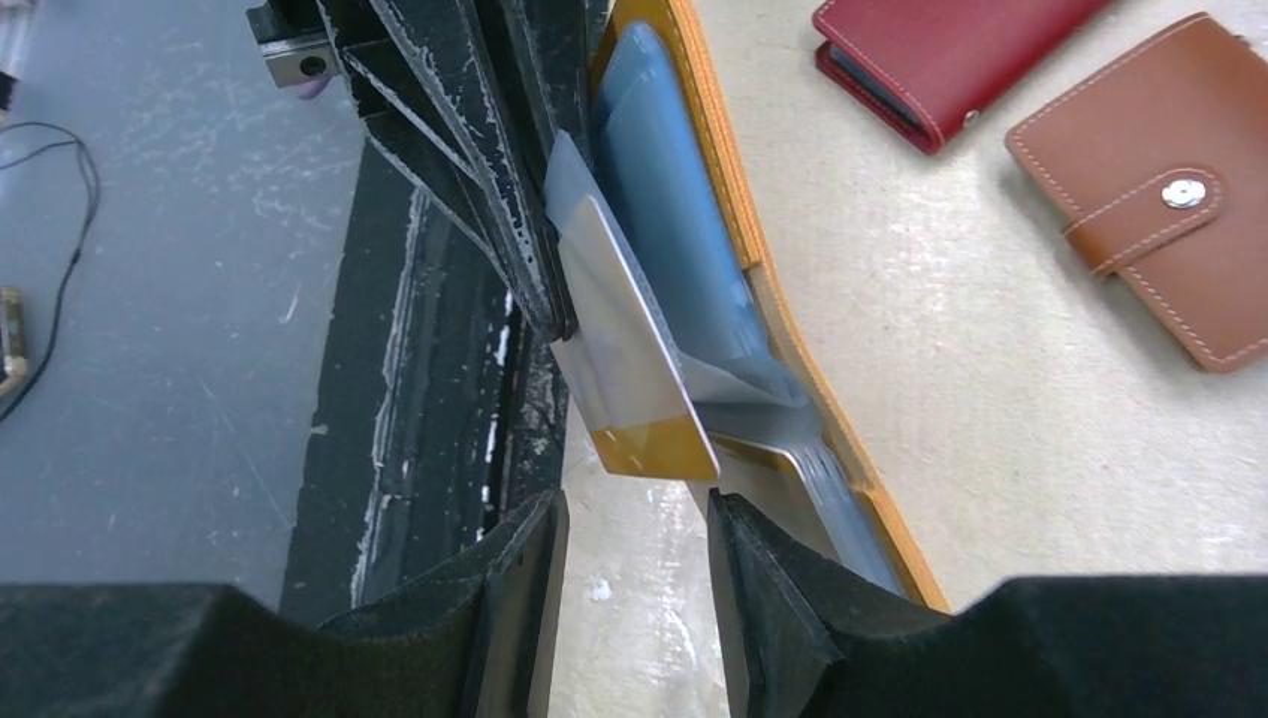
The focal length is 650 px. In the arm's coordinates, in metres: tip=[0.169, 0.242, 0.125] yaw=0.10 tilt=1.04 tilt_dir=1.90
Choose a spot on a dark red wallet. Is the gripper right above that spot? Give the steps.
Dark red wallet: pixel (926, 59)
Where the gripper would land: (746, 531)
Error right in the picture ≈ 0.083 m
Error up in the picture ≈ 0.171 m
Picture right, in the arm's axes = (cos(yaw), sin(yaw)) = (cos(0.10), sin(0.10)) = (0.995, 0.100)
Picture up, in the arm's axes = (-sin(yaw), cos(yaw)) = (-0.100, 0.995)
Move = error right * picture right + error up * picture up = 0.083 * (0.995, 0.100) + 0.171 * (-0.100, 0.995) = (0.065, 0.178) m
Goal = tip + move = (0.169, 0.242) + (0.065, 0.178) = (0.234, 0.420) m
Distance to move = sqrt(0.065^2 + 0.178^2) = 0.189 m
Lined up (within 0.02 m)? 0.189 >= 0.02, so no
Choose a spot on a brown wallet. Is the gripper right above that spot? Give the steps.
Brown wallet: pixel (1143, 150)
Where the gripper would land: (746, 531)
Error right in the picture ≈ 0.143 m
Error up in the picture ≈ 0.117 m
Picture right, in the arm's axes = (cos(yaw), sin(yaw)) = (cos(0.10), sin(0.10)) = (0.995, 0.100)
Picture up, in the arm's axes = (-sin(yaw), cos(yaw)) = (-0.100, 0.995)
Move = error right * picture right + error up * picture up = 0.143 * (0.995, 0.100) + 0.117 * (-0.100, 0.995) = (0.131, 0.131) m
Goal = tip + move = (0.169, 0.242) + (0.131, 0.131) = (0.300, 0.373) m
Distance to move = sqrt(0.131^2 + 0.131^2) = 0.185 m
Lined up (within 0.02 m)? 0.185 >= 0.02, so no
